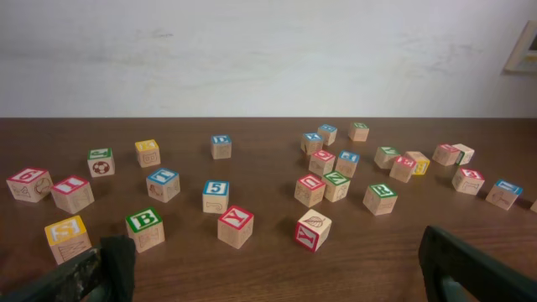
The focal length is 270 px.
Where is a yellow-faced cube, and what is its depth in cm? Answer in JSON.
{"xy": [148, 151], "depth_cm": 41.9}
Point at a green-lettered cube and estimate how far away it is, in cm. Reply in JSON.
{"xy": [144, 222], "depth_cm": 28.9}
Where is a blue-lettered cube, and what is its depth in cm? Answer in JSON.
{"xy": [163, 180], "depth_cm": 35.3}
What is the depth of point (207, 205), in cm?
34.8
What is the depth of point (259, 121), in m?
0.625
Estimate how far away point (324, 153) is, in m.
0.455
